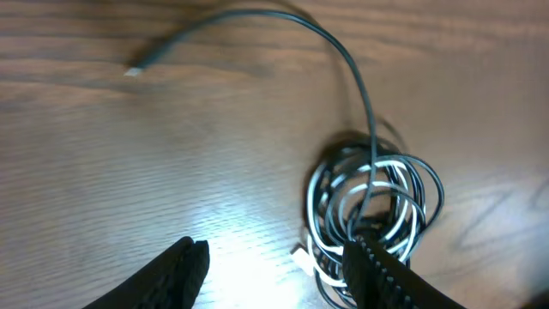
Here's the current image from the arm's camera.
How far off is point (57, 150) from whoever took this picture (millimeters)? Looks like 183 mm.
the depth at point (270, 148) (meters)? The depth is 0.234 m.
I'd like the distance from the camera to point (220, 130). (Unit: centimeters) The depth is 21.7 cm.
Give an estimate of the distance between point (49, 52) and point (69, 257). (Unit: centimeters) roughly 13.9 cm
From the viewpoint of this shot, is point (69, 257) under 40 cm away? yes
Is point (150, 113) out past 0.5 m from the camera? no
